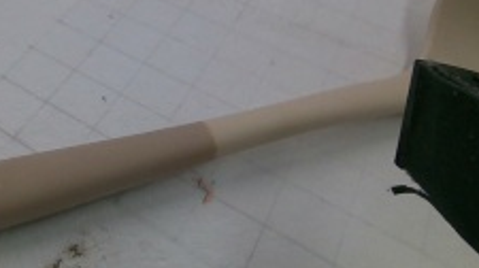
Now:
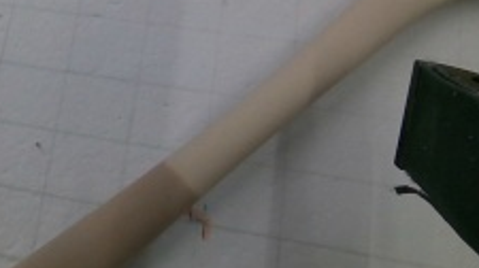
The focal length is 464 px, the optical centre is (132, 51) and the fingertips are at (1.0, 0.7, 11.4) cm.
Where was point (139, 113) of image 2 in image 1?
[186, 106]
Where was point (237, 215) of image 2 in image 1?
[237, 198]
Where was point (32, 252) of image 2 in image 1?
[49, 150]
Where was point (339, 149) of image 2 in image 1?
[331, 183]
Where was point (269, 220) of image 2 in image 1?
[261, 210]
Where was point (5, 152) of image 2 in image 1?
[77, 93]
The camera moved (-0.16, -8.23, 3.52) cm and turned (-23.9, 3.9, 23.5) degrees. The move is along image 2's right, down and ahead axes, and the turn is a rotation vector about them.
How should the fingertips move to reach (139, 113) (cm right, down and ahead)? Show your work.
Match in image 1: (186, 106)
Lens distortion: small
Without the rotation = (186, 106) rotated by (23.9, -3.9, -23.5) degrees = (134, -107)
Shift in y = -107 - 113 = -220 px
Pixels from centre = -107 - 51 = -158 px
Depth = (focal length * move down - pixels from centre * move ahead) / shift = (464 * (-8.23) - (-158) * 3.52) / (-220) = (-3818.72 - (-556.16)) / (-220) = -3262.56 / (-220) = 14.8 cm
Right of the camera = (x - centre x) * depth / focal length = (139 - 132) * 14.8 / 464 = 0.2 cm
Down from the camera = (y - centre y) * depth / focal length = (113 - 51) * 14.8 / 464 = 2.0 cm
From the fingertips = (right, down, depth) - fingertips = (0.2, 2.0, 14.8) - (1.0, 0.7, 11.4) = (-0.8, 1.3, 3.4) cm
Between the fingers? no
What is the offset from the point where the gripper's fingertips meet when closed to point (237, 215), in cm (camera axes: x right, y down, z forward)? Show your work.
Match in image 1: (237, 198)
Lens distortion: small
Without the rotation = (237, 198) rotated by (23.9, -3.9, -23.5) degrees = (212, -41)
Shift in y = -41 - 215 = -256 px
Pixels from centre = -41 - 51 = -92 px
Depth = (focal length * move down - pixels from centre * move ahead) / shift = (464 * (-8.23) - (-92) * 3.52) / (-256) = (-3818.72 - (-323.84)) / (-256) = -3494.88 / (-256) = 13.7 cm
Right of the camera = (x - centre x) * depth / focal length = (237 - 132) * 13.7 / 464 = 3.1 cm
Down from the camera = (y - centre y) * depth / focal length = (215 - 51) * 13.7 / 464 = 4.8 cm
From the fingertips = (right, down, depth) - fingertips = (3.1, 4.8, 13.7) - (1.0, 0.7, 11.4) = (2.1, 4.1, 2.3) cm
Between the fingers? no
